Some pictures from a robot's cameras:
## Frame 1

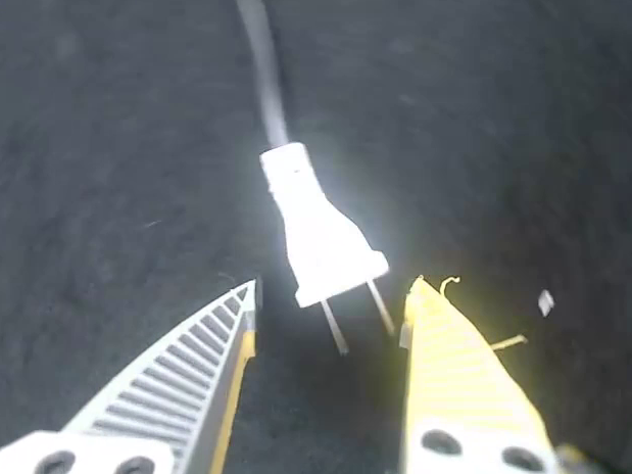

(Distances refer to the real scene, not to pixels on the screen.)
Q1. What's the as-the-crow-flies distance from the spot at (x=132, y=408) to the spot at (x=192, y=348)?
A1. 1.8 centimeters

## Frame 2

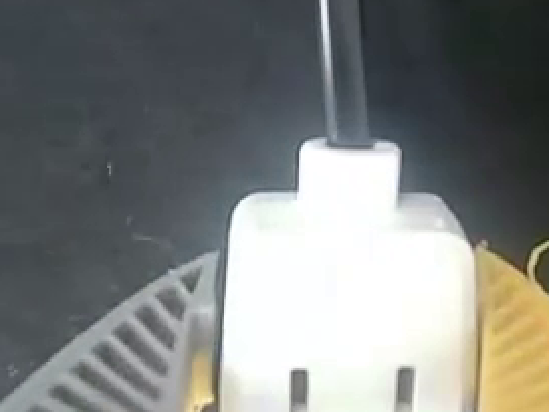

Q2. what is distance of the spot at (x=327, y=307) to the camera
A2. 11.3 centimeters

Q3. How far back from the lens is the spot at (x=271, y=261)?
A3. 11.2 centimeters

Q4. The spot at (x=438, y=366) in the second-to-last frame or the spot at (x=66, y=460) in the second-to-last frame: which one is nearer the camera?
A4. the spot at (x=66, y=460) in the second-to-last frame

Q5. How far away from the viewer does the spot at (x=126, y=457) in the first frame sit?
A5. 6.9 centimeters

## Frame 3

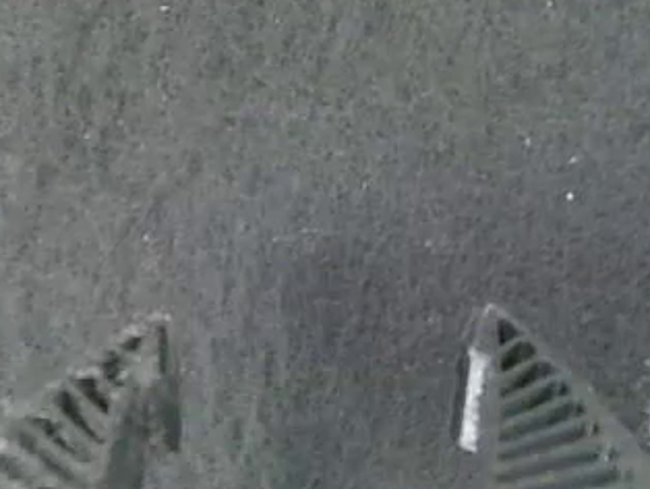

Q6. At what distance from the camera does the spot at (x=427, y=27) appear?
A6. 14.6 centimeters

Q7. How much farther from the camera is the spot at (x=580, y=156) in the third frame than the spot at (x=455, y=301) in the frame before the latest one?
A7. 3.3 centimeters

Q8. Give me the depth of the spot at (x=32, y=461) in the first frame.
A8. 6.8 centimeters

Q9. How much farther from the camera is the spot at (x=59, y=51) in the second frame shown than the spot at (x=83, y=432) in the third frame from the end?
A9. 5.1 centimeters

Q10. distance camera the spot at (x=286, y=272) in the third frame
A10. 14.6 centimeters

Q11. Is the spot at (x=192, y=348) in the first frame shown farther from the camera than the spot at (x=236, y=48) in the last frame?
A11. no

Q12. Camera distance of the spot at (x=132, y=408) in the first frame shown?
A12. 8.4 centimeters

